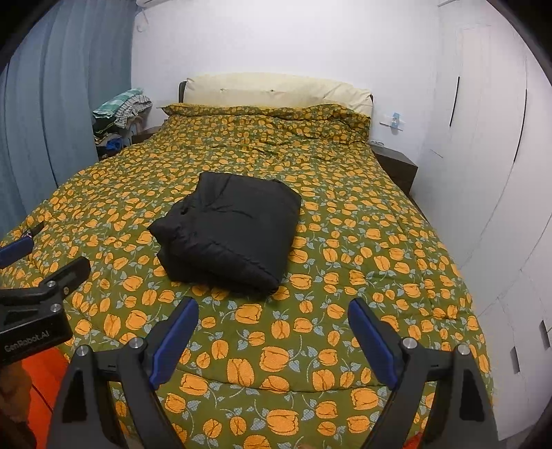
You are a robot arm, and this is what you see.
the spot at [406, 233] or the spot at [371, 159] farther away: spot at [371, 159]
lens-to-spot at [129, 215] distance (centimetres): 59.0
lens-to-spot at [146, 84] distance (centimetres): 150.3
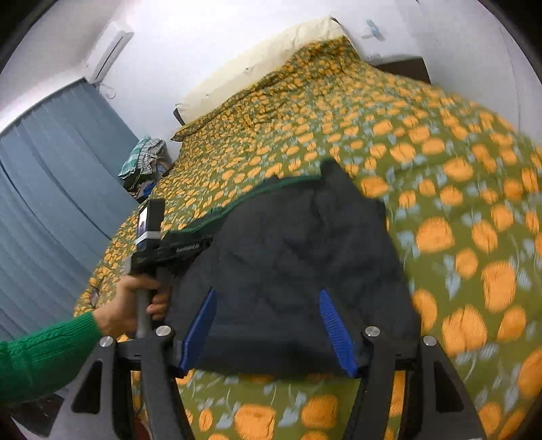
the spot at [244, 82] or the spot at [380, 258] farther away: spot at [244, 82]
lens-to-spot at [277, 272] distance (centimetres): 22.7
lens-to-spot at [253, 177] distance (centimetres): 51.8
